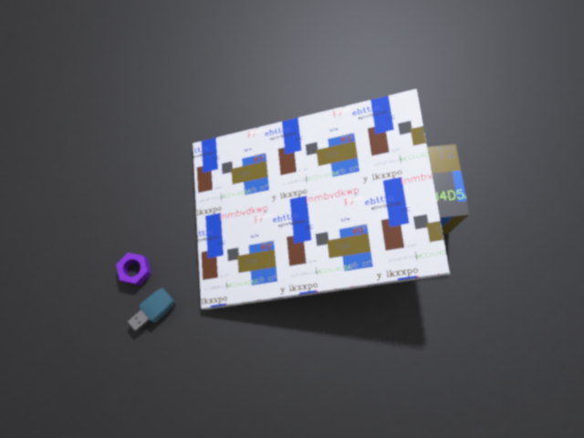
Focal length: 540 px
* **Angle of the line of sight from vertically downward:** 16 deg
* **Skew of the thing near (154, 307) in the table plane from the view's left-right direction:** 43 deg
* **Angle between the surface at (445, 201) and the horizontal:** 0 deg
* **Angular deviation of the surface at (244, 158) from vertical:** 72 deg
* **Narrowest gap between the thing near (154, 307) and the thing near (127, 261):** 13 millimetres
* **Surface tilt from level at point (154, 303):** 0 deg
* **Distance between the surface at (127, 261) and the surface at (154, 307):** 38 millimetres
